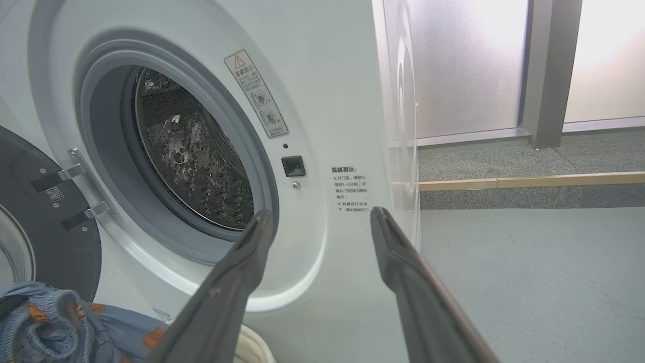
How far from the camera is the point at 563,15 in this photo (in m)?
0.77

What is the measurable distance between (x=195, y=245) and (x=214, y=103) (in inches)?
11.78

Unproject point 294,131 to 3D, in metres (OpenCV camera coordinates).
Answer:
(-0.025, -0.047, 0.242)

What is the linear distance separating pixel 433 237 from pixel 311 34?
803mm

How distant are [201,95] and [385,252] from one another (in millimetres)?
249

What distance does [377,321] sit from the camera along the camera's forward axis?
12.18 inches

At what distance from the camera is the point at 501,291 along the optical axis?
0.60 m

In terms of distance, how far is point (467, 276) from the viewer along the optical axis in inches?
26.04

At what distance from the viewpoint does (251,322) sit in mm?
435

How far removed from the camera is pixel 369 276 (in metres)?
0.28

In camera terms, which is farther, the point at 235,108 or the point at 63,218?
the point at 63,218

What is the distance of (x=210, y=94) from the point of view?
25.4cm

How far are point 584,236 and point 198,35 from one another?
1030 mm

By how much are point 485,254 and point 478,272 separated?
78mm

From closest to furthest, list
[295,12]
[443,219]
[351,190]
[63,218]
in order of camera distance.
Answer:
[295,12], [351,190], [63,218], [443,219]

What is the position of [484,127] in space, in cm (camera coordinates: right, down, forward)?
(75.1, -24.2, 111.7)

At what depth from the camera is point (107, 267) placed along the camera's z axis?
1.739 feet

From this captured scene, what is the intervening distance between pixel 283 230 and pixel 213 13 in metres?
0.24

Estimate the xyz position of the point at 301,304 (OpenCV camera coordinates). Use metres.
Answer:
(-0.027, 0.176, 0.350)

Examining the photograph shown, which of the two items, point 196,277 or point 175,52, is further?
point 196,277

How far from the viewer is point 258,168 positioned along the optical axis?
27.7cm

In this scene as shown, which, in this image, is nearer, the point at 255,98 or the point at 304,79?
the point at 304,79

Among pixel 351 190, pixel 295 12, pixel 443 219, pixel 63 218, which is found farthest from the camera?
pixel 443 219
